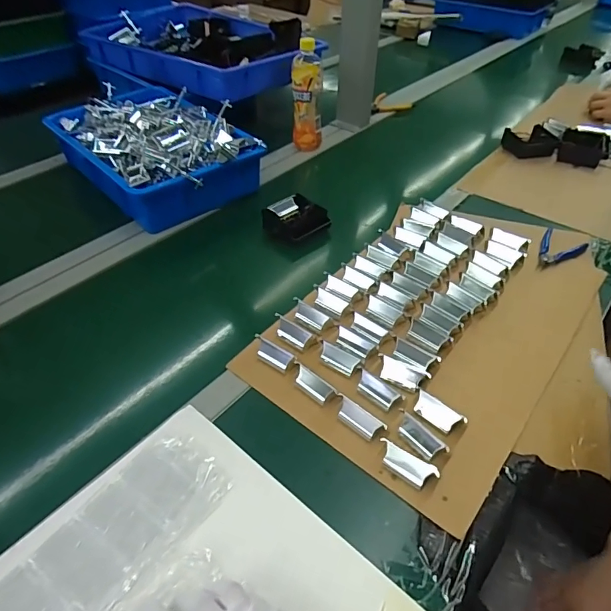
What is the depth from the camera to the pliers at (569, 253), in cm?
72.7
